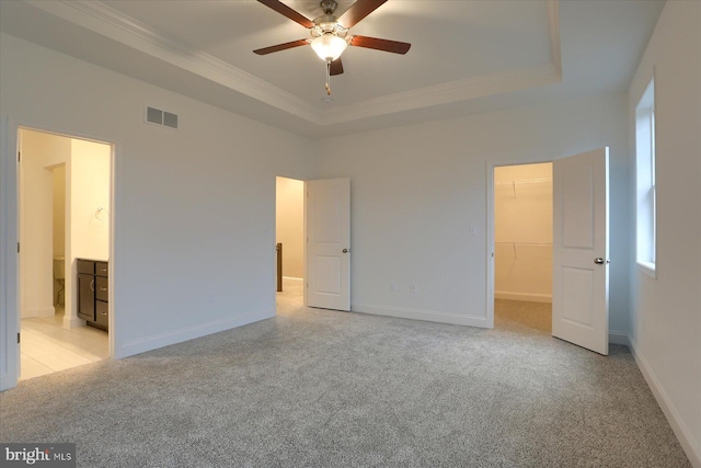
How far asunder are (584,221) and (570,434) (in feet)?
7.61

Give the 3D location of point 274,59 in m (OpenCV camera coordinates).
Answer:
(-0.74, -1.69, 3.57)

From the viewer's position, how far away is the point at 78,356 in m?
3.49

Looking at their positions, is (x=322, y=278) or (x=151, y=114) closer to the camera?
(x=151, y=114)

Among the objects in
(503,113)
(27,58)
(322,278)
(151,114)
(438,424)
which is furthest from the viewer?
(322,278)

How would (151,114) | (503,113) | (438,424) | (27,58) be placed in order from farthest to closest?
(503,113)
(151,114)
(27,58)
(438,424)

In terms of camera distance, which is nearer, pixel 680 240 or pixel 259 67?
pixel 680 240

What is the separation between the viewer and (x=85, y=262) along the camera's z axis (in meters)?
4.46

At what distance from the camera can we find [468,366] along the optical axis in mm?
3215

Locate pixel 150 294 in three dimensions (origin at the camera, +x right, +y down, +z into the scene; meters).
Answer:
(-2.00, 0.60, 3.69)

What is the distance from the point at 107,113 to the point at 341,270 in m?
3.43

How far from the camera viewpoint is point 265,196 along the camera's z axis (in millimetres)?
5004

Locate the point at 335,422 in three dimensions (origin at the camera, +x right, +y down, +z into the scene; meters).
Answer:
(-0.09, 1.16, 2.27)

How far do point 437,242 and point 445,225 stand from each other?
0.83ft

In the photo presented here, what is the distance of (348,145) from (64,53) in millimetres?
3466

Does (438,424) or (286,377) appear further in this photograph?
(286,377)

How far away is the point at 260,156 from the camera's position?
4934 mm

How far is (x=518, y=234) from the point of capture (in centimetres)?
658

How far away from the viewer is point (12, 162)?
9.18 feet

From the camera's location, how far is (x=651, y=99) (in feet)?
10.3

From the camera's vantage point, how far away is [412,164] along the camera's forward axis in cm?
505

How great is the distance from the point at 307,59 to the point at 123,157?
1973 millimetres

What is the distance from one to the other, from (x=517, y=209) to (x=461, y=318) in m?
2.87
